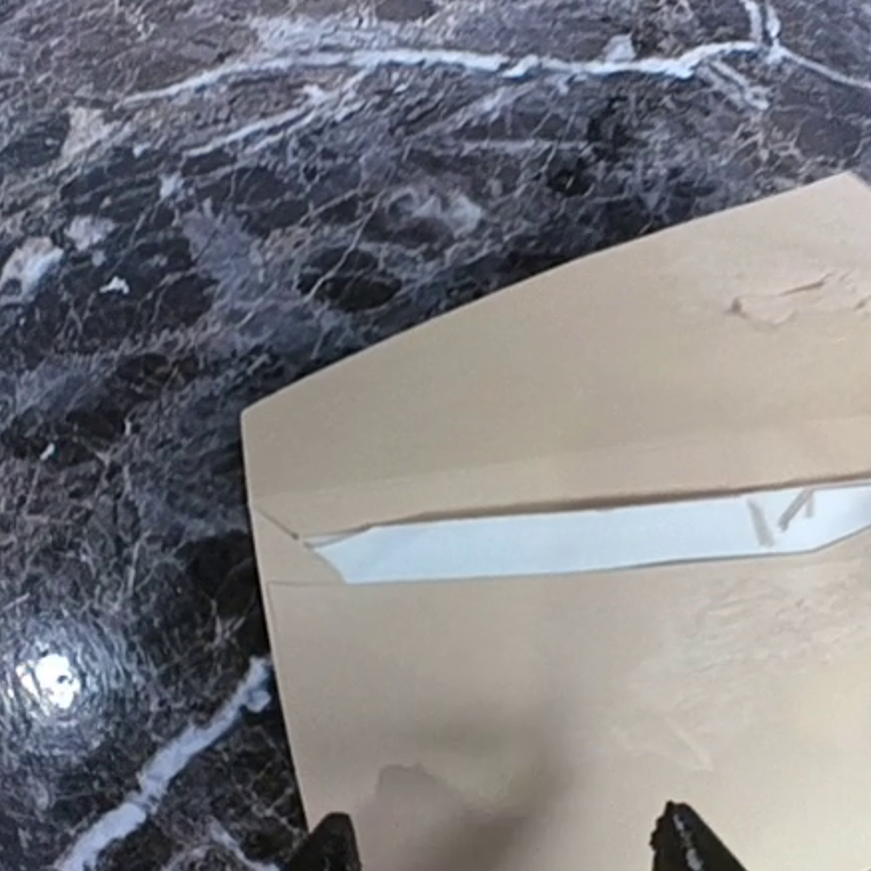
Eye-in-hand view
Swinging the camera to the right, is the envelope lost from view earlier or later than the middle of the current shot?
Later
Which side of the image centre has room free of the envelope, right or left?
Left
